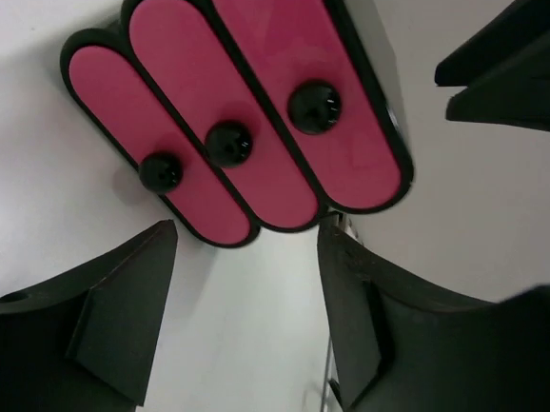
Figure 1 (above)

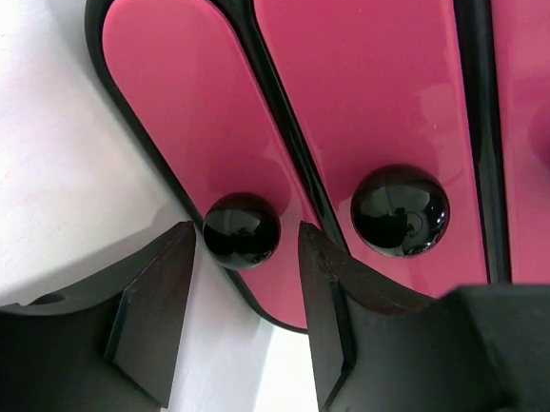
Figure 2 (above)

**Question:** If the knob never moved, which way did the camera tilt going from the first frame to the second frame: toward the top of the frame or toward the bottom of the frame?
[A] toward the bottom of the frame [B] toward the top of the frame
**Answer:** B

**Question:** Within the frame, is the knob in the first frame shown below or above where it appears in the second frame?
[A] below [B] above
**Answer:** B

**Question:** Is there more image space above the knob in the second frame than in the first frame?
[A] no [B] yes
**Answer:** B

